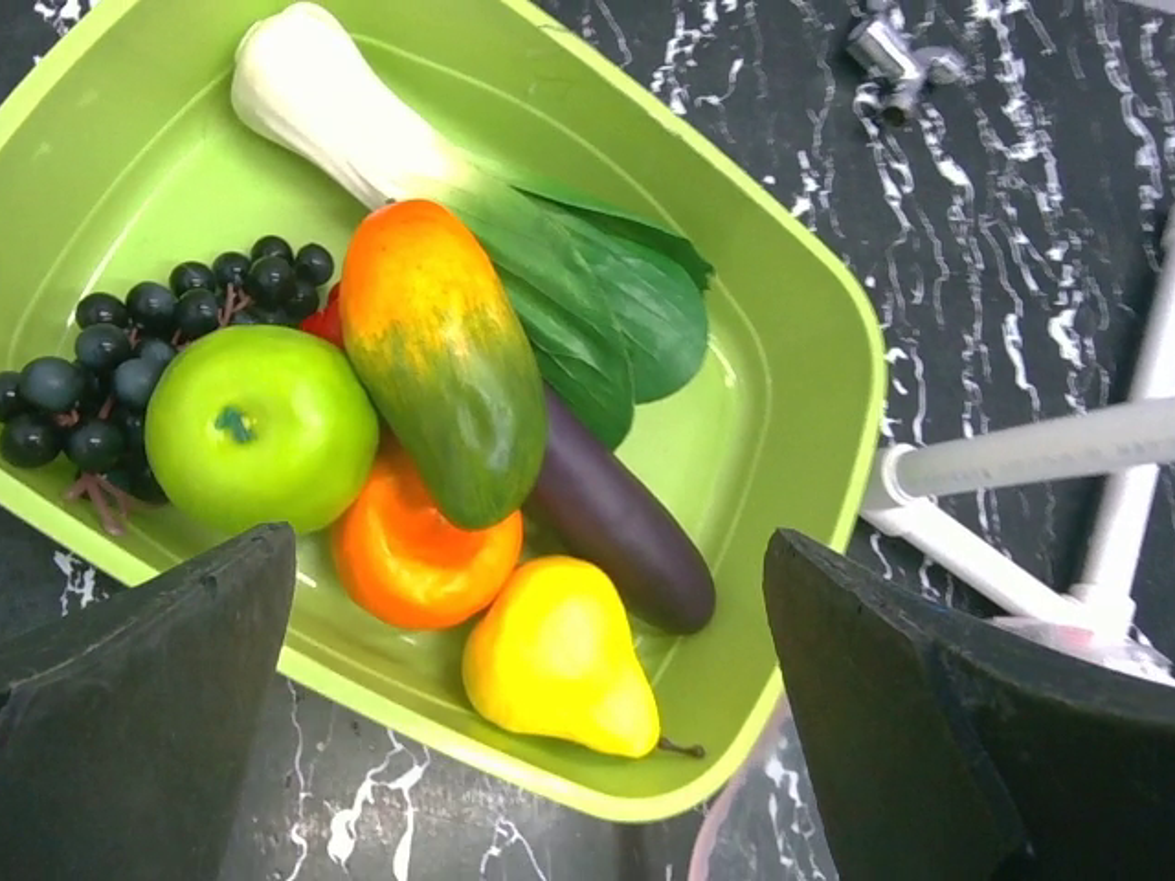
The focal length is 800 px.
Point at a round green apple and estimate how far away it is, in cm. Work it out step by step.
Position in the image: (263, 423)
Edges: (145, 429), (379, 429)
Apparent size = 379 - 145 = 234 px
Physical size ≈ 7.6 cm
Distance = focal length · physical size / apparent size = 800 · 7.6 / 234 = 26.0 cm
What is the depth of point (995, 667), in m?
0.080
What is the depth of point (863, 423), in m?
0.371
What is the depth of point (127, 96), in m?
0.304
